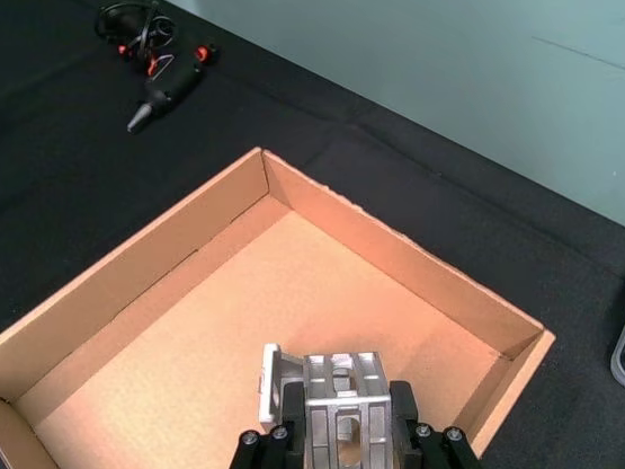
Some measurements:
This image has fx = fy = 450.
<question>Tell me the distance from the viewpoint to the angle iron at pixel (341, 401).
(A) 15.0 cm (B) 23.9 cm (C) 37.9 cm (D) 9.5 cm</question>
<answer>(A) 15.0 cm</answer>
<question>Between the spot at (460, 345) and the spot at (324, 434), what's closest to the camera?
(A) the spot at (460, 345) (B) the spot at (324, 434)</question>
<answer>(B) the spot at (324, 434)</answer>
<question>closer one? the spot at (163, 255) / the spot at (622, 18)
(A) the spot at (622, 18) (B) the spot at (163, 255)</question>
<answer>(B) the spot at (163, 255)</answer>
<question>Between the spot at (220, 293) and the spot at (526, 51), how much farther out is the latter?
(A) 25.9 cm (B) 52.9 cm</question>
<answer>(A) 25.9 cm</answer>
